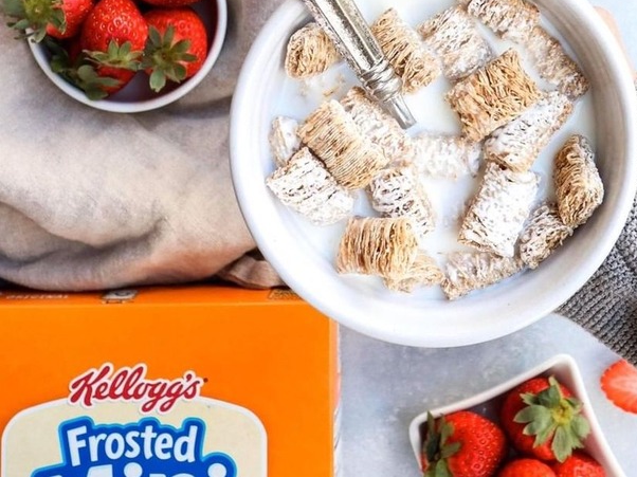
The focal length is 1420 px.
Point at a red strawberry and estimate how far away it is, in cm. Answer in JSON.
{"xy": [109, 46], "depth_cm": 53.6}
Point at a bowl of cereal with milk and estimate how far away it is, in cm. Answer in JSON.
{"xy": [461, 158], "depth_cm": 50.1}
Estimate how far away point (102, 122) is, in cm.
57.8
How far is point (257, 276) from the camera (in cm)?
57.2
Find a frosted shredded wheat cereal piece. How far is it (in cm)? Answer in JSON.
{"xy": [498, 209], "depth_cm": 48.7}
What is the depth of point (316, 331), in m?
0.554
